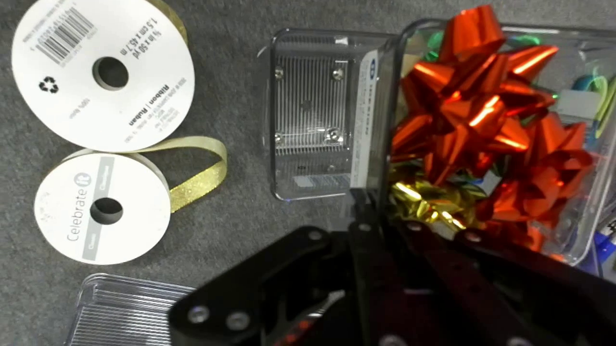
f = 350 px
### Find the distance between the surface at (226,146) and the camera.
27.5 cm

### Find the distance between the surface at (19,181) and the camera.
23.6 cm

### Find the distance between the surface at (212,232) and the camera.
29.2 cm

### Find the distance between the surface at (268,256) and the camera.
10.8 cm

